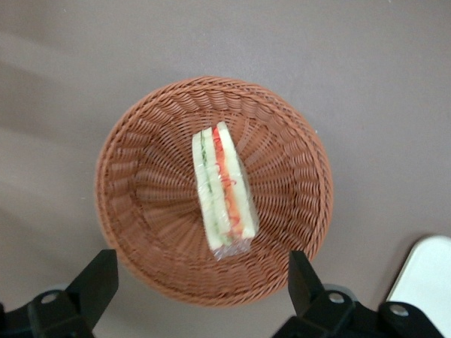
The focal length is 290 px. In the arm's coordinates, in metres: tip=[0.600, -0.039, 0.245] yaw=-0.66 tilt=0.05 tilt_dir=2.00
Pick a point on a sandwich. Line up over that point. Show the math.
Sandwich: pixel (223, 191)
Spot straight below the gripper: (220, 193)
Error right in the image: about 0.003 m
Error up in the image: about 0.000 m
Image right, in the arm's axes = (cos(yaw), sin(yaw)) = (cos(-0.66), sin(-0.66)) = (0.790, -0.613)
Image up, in the arm's axes = (-sin(yaw), cos(yaw)) = (0.613, 0.790)
Move = error right * image right + error up * image up = 0.003 * (0.790, -0.613) + 0.000 * (0.613, 0.790) = (0.002, -0.002) m
Goal = tip + move = (0.600, -0.039) + (0.002, -0.002) = (0.602, -0.041) m
Length of the move = sqrt(0.002^2 + (-0.002)^2) = 0.003 m
Lined up before moving (within 0.02 m)? 0.003 < 0.02, so yes
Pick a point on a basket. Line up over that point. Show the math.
Basket: pixel (135, 203)
Spot straight below the gripper: (220, 193)
Error right in the image: about -0.124 m
Error up in the image: about -0.039 m
Image right, in the arm's axes = (cos(yaw), sin(yaw)) = (cos(-0.66), sin(-0.66)) = (0.790, -0.613)
Image up, in the arm's axes = (-sin(yaw), cos(yaw)) = (0.613, 0.790)
Move = error right * image right + error up * image up = -0.124 * (0.790, -0.613) + (-0.039) * (0.613, 0.790) = (-0.122, 0.045) m
Goal = tip + move = (0.600, -0.039) + (-0.122, 0.045) = (0.478, 0.006) m
Length of the move = sqrt((-0.122)^2 + 0.045^2) = 0.130 m
Lined up before moving (within 0.02 m)? 0.130 >= 0.02, so no
